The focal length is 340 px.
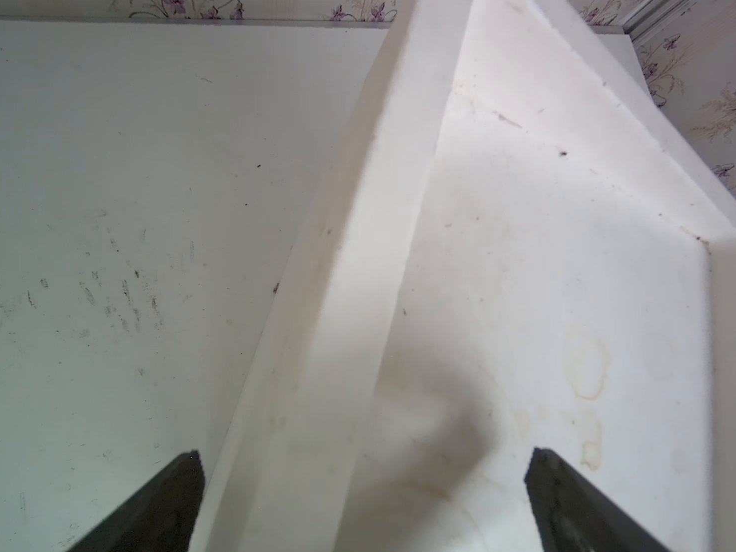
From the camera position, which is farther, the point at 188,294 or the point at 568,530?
the point at 188,294

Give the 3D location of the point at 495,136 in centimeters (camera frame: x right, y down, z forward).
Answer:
(4.6, -4.8, 12.3)

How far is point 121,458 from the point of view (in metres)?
0.267

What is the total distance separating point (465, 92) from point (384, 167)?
5.9 cm

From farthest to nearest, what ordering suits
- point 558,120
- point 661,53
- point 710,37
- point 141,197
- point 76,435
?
point 661,53 > point 710,37 > point 141,197 > point 76,435 > point 558,120

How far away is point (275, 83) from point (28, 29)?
8.31 inches

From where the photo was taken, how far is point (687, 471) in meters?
0.150

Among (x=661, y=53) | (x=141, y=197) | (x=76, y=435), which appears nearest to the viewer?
(x=76, y=435)

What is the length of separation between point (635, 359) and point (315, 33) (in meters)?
0.425

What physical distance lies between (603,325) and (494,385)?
61 millimetres

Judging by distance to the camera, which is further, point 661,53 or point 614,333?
point 661,53

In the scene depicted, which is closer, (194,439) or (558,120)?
(558,120)

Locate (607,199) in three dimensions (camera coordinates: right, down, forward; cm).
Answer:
(10.5, -3.1, 14.8)

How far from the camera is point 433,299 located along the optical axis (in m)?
0.107

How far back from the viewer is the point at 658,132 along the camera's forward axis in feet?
0.451

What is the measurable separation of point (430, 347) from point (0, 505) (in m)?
0.341

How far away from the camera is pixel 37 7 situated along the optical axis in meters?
0.310

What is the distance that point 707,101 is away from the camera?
1.943 feet

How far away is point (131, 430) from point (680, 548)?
1.153 ft

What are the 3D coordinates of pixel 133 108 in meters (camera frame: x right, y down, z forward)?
(-0.219, -0.146, 0.315)

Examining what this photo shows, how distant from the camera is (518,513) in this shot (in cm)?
11.5

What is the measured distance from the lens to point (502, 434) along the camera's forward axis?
4.50 inches

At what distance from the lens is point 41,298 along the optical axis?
268 mm
